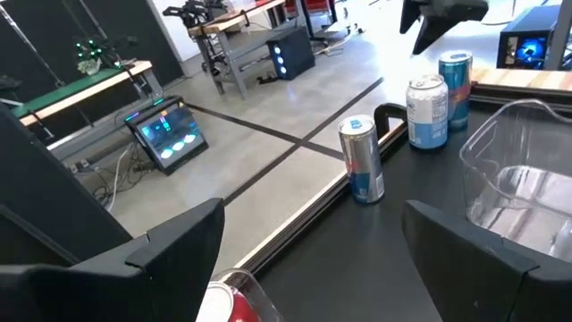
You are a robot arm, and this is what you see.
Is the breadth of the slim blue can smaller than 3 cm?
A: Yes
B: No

B

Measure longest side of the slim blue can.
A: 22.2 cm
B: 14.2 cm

B

